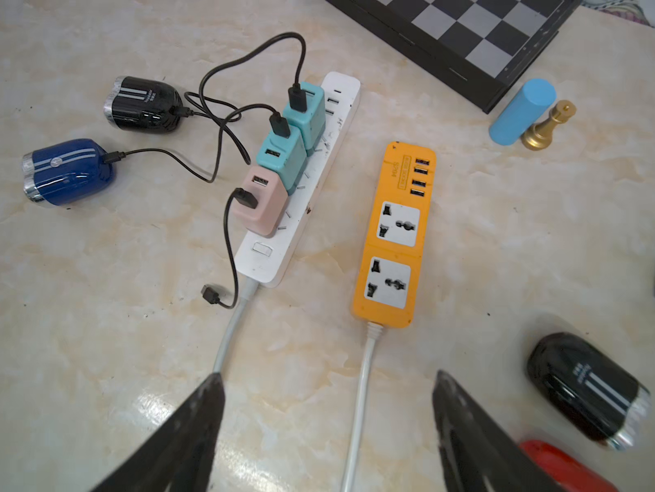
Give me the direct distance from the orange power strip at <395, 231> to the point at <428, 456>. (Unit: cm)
16.9 cm.
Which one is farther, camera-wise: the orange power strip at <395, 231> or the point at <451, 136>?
The point at <451, 136>.
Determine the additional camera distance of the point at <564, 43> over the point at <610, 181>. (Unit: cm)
5.3 cm.
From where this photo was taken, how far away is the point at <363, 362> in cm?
23.6 cm.
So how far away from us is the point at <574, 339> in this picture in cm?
21.9 cm.
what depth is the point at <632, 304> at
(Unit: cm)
25.0 cm.
